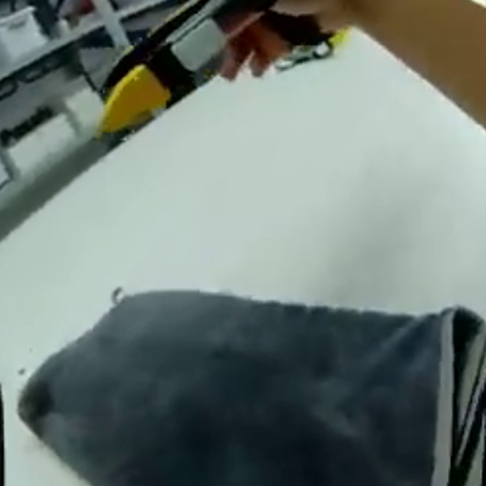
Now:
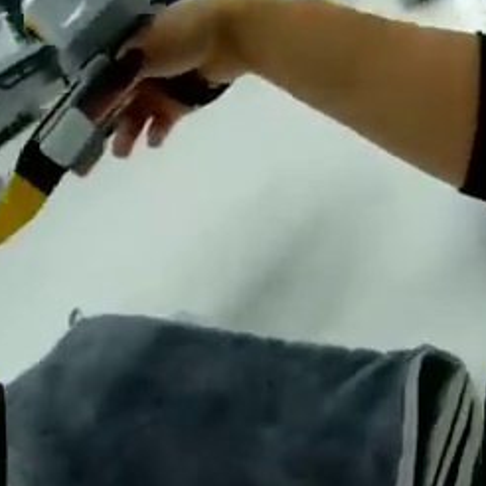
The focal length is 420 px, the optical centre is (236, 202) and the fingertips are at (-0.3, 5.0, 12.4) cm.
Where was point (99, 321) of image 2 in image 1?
[147, 297]
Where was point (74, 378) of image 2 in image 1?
[127, 348]
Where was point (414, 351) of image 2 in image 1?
[443, 313]
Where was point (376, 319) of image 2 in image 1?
[407, 292]
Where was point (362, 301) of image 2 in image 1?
[395, 278]
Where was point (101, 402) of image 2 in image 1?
[158, 368]
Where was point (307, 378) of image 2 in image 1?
[352, 338]
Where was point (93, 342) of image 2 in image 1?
[145, 316]
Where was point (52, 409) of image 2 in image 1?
[105, 377]
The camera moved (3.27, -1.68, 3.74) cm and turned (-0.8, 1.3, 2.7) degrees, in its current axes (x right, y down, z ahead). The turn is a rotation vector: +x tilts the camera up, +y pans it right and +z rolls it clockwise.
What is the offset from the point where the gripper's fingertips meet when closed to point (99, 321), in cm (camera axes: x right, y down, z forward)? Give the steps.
In image 1: (147, 297)
Lens distortion: too large to triangulate
Depth ≈ 35.4 cm
Right of the camera ≈ -12.3 cm
Down from the camera ≈ 10.6 cm
From the fingertips = (right, down, depth) − fingertips = (-12.3, 10.6, 35.4) − (-0.3, 5.0, 12.4) = (-12.0, 5.6, 23.0) cm
Between the fingers? no
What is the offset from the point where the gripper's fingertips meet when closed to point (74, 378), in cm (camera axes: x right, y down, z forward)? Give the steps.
In image 1: (127, 348)
Lens distortion: too large to triangulate
Depth ≈ 29.2 cm
Right of the camera ≈ -12.7 cm
Down from the camera ≈ 13.8 cm
From the fingertips = (right, down, depth) − fingertips = (-12.7, 13.8, 29.2) − (-0.3, 5.0, 12.4) = (-12.4, 8.8, 16.8) cm
Between the fingers? no
